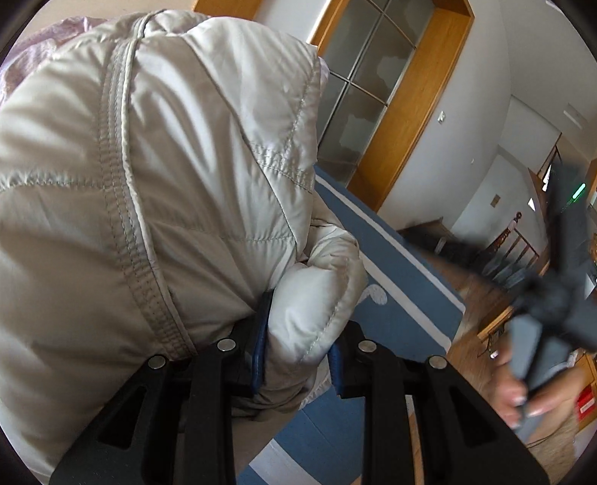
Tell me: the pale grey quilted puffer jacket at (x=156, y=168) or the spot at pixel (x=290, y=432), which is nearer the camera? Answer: pale grey quilted puffer jacket at (x=156, y=168)
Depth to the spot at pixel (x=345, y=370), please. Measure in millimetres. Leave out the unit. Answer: 68
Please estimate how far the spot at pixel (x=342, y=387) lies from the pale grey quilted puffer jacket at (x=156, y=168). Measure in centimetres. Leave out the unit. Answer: 9.9
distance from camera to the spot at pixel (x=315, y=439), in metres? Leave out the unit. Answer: 0.132
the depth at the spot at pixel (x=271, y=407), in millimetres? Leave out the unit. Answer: 83
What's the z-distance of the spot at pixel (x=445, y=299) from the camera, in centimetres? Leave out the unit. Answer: 35.1
